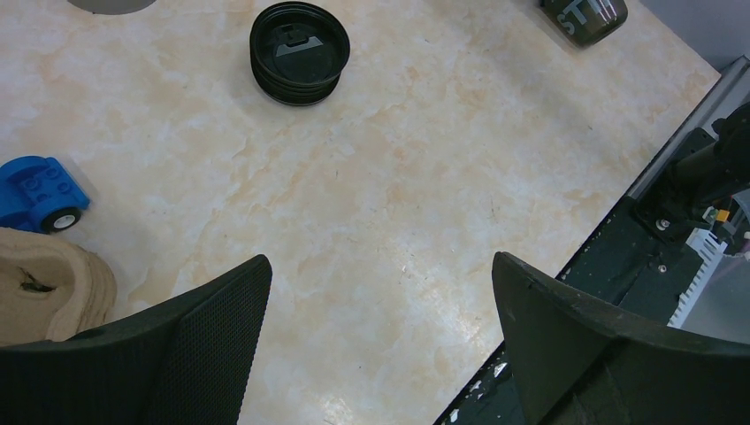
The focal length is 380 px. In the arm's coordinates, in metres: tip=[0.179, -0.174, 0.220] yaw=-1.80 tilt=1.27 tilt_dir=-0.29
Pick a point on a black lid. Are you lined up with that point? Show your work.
Black lid: at (298, 34)
Spot straight below the gripper: (335, 322)
Offset right in the picture: about -0.054 m
Offset up in the picture: about 0.264 m
Picture right, in the arm's axes = (cos(yaw), sin(yaw)) = (cos(-1.80), sin(-1.80)) = (-0.227, -0.974)
Picture up, in the arm's axes = (-sin(yaw), cos(yaw)) = (0.974, -0.227)
Move = offset right * picture right + offset up * picture up = -0.054 * (-0.227, -0.974) + 0.264 * (0.974, -0.227) = (0.269, -0.007) m
Goal = tip + move = (0.179, -0.174) + (0.269, -0.007) = (0.448, -0.181) m
Distance to move = sqrt(0.269^2 + (-0.007)^2) = 0.269 m
Lined up (within 0.02 m)? 0.269 >= 0.02, so no
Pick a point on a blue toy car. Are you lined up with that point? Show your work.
Blue toy car: at (45, 201)
Spot straight below the gripper: (335, 322)
Offset right in the picture: about -0.232 m
Offset up in the picture: about 0.080 m
Picture right, in the arm's axes = (cos(yaw), sin(yaw)) = (cos(-1.80), sin(-1.80)) = (-0.227, -0.974)
Picture up, in the arm's axes = (-sin(yaw), cos(yaw)) = (0.974, -0.227)
Move = offset right * picture right + offset up * picture up = -0.232 * (-0.227, -0.974) + 0.080 * (0.974, -0.227) = (0.131, 0.208) m
Goal = tip + move = (0.179, -0.174) + (0.131, 0.208) = (0.310, 0.034) m
Distance to move = sqrt(0.131^2 + 0.208^2) = 0.246 m
Lined up (within 0.02 m)? 0.246 >= 0.02, so no
